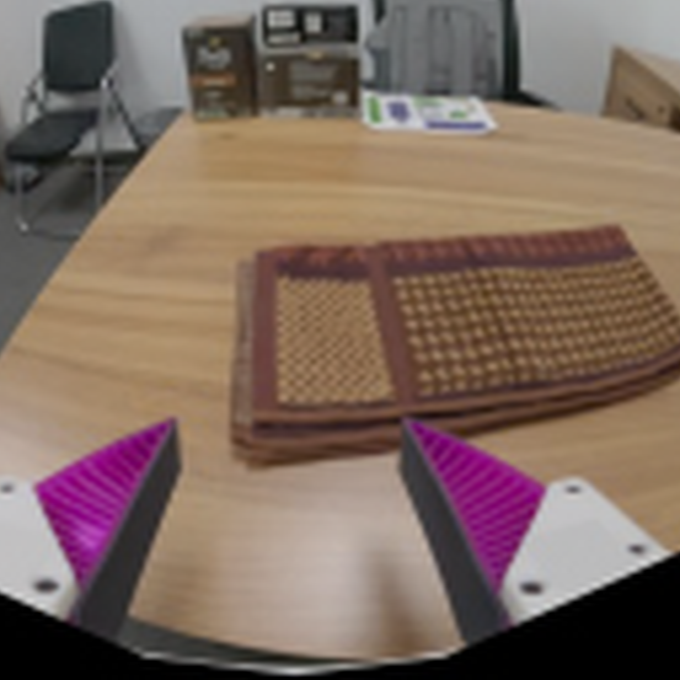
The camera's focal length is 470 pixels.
Depth to the surface at column 72, row 18, please. Report lengths in m. Digits only. 1.319
For the surface at column 286, row 8 and the surface at column 398, row 377, which is farther from the camera? surface at column 286, row 8
Is the surface at column 361, row 222 more in the foreground than the surface at column 420, row 13? Yes.
Please tell me the depth of the surface at column 179, row 564 as seen from the camera. Report lengths in m. Digits only. 0.237
Quick one: depth of the surface at column 527, row 195 (m)? Digits only. 0.486
Let me check the distance from the surface at column 398, row 377 to the surface at column 179, row 564. Report lengths in m. Digits only. 0.182
